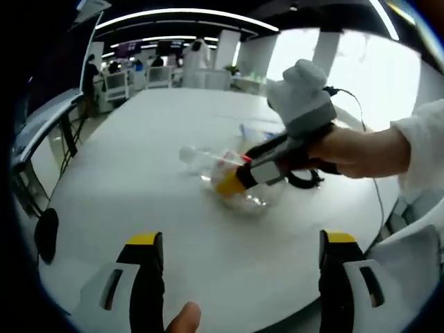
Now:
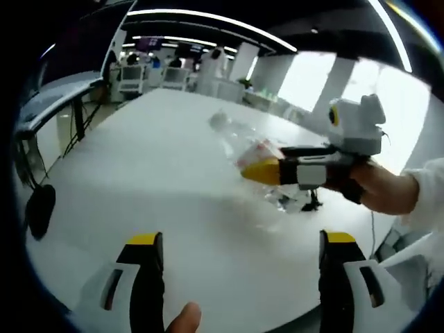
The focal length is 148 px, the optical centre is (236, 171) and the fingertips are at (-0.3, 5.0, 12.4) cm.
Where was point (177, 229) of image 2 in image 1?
[174, 229]
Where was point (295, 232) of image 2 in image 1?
[297, 212]
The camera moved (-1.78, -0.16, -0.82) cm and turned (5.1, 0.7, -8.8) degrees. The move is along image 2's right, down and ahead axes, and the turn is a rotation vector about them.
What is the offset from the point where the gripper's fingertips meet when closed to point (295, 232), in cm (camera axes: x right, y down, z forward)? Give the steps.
Same point in image 1: (297, 212)
Lens distortion: too large to triangulate
Depth ≈ 24.2 cm
Right of the camera ≈ 10.9 cm
Down from the camera ≈ 11.3 cm
Offset = (right, down, depth) − fingertips = (10.9, 11.3, 24.2) − (-0.3, 5.0, 12.4) = (11.2, 6.3, 11.8) cm
Between the fingers? no
